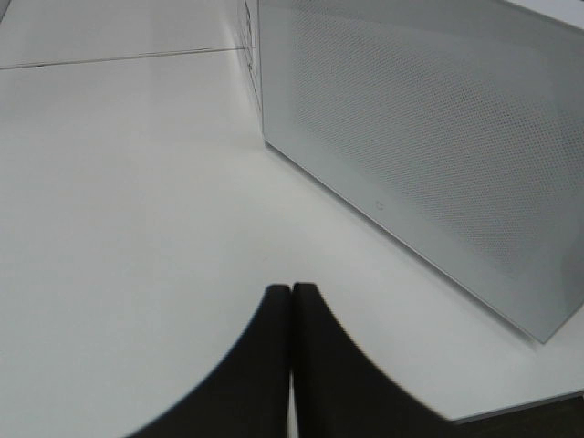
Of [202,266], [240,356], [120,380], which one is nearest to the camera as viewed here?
[240,356]

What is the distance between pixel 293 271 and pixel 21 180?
0.315 metres

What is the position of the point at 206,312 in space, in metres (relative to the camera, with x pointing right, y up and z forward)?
(-0.072, -0.098, 0.388)

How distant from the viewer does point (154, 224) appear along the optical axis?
0.453m

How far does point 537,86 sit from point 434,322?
21.0cm

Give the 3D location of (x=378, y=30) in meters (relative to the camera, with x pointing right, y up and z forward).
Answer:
(0.064, 0.122, 0.329)

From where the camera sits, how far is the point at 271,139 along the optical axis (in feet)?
1.708

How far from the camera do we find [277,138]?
510 millimetres

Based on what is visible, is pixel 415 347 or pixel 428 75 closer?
pixel 428 75

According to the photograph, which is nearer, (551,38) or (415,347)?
(551,38)

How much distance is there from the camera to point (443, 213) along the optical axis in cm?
37.0

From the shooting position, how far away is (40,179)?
49.2 cm

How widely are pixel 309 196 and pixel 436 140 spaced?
17.2 cm

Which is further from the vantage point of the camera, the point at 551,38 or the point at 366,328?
the point at 366,328

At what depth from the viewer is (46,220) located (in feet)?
1.490

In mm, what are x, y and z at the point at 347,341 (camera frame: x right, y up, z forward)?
(11, -28, 88)

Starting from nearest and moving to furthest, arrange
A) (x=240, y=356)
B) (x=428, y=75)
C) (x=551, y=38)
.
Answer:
(x=240, y=356)
(x=551, y=38)
(x=428, y=75)

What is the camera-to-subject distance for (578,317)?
392 mm

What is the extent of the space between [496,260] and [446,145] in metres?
0.101

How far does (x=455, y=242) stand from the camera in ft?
1.242

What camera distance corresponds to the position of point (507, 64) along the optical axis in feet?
0.888

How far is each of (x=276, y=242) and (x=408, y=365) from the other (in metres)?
0.161

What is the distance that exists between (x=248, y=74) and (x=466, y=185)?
15.30 inches
